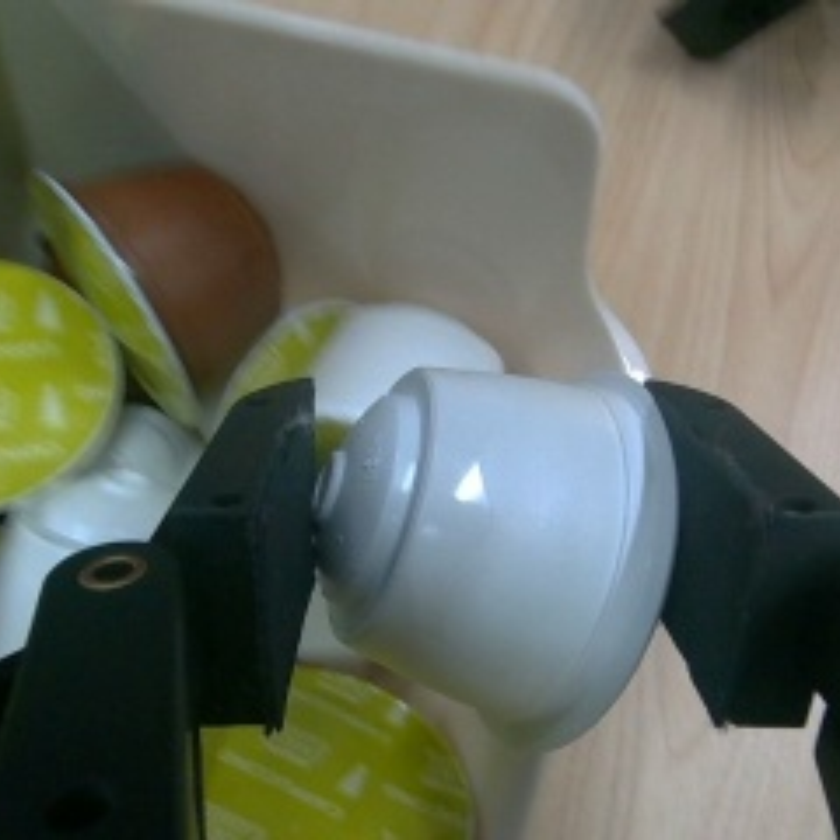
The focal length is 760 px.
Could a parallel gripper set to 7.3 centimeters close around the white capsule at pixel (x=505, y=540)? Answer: Yes
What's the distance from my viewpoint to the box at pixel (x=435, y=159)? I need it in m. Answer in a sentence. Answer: In camera coordinates, the box at pixel (x=435, y=159) has a depth of 0.130 meters.
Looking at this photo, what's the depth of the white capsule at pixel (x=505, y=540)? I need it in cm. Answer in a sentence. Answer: The distance from the camera to the white capsule at pixel (x=505, y=540) is 8.2 centimeters.
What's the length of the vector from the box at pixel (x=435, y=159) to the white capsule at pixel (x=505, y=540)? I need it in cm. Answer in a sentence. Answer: The real-world distance between the box at pixel (x=435, y=159) and the white capsule at pixel (x=505, y=540) is approximately 7.6 centimeters.
